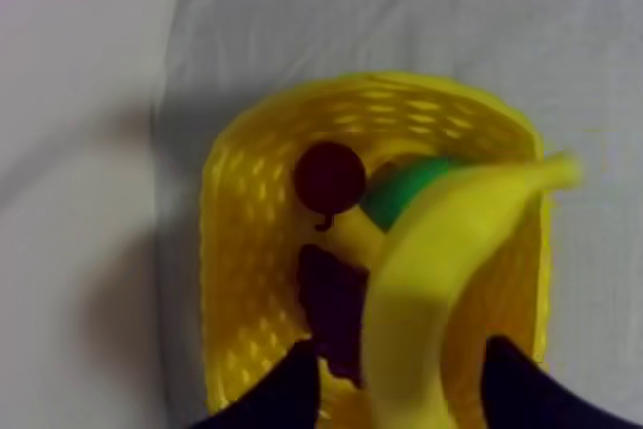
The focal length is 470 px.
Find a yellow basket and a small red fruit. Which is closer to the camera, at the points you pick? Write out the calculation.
Yellow basket: at (228, 218), depth ≈ 26.9 cm
Small red fruit: at (329, 176), depth ≈ 30.6 cm
Compare the depths: 26.9 < 30.6
Closer to the camera: yellow basket
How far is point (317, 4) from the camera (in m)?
0.360
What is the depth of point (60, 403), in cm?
23.3
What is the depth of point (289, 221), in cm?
31.8
